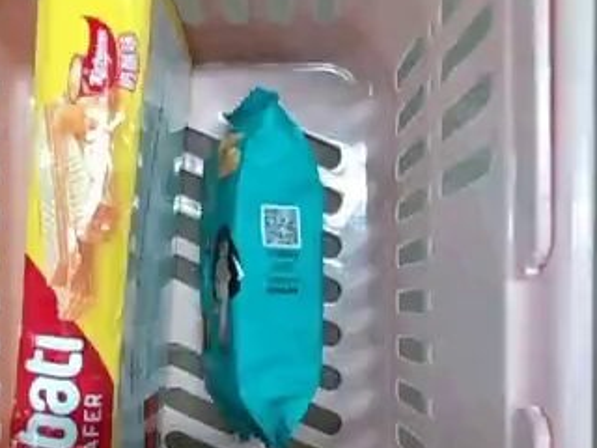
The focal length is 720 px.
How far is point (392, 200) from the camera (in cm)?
28.1
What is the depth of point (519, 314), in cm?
15.7
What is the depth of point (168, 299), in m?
0.292
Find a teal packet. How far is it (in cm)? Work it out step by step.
Pixel: (263, 189)
Edges: (263, 90), (263, 441)
Size in the image = 441 - 90 = 351 px
Real size: about 12.1 cm
Depth = focal length * real size / size in the image = 720 * 12.1 / 351 = 24.8 cm
